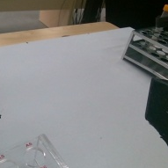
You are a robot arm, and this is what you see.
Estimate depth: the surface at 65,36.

Approx. 55.9 centimetres.

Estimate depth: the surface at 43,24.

Approx. 233.1 centimetres.

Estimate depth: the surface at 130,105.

Approx. 35.1 centimetres.

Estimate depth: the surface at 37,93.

Approx. 31.1 centimetres.

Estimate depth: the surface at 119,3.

Approx. 144.4 centimetres.

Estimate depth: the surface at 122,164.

Approx. 25.1 centimetres.

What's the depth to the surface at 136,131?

Approx. 30.3 centimetres.

